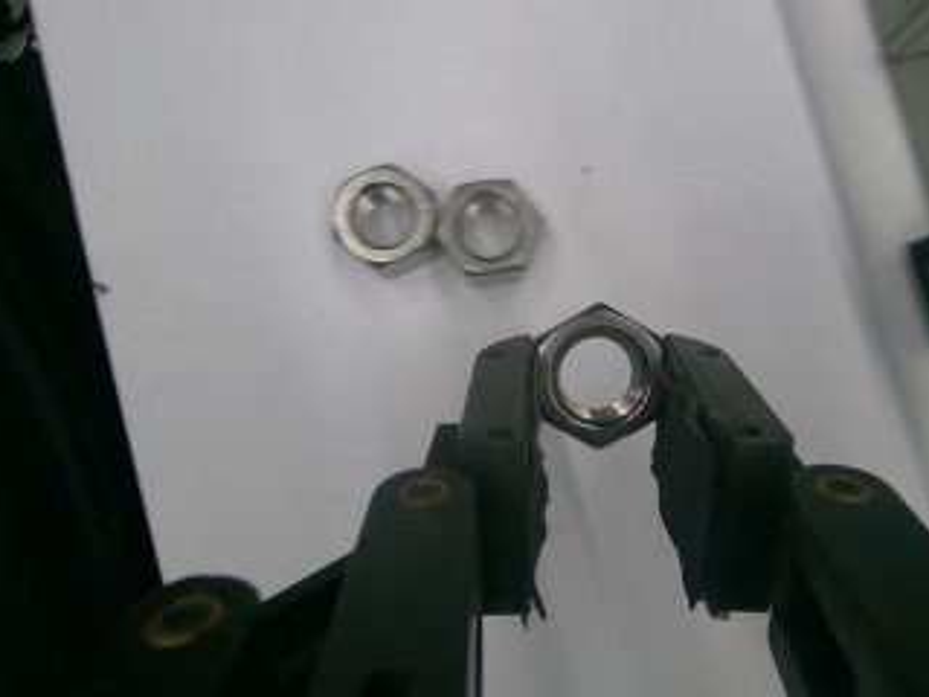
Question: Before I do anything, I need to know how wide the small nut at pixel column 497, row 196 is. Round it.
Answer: Edge to edge, the small nut at pixel column 497, row 196 spans 2 cm.

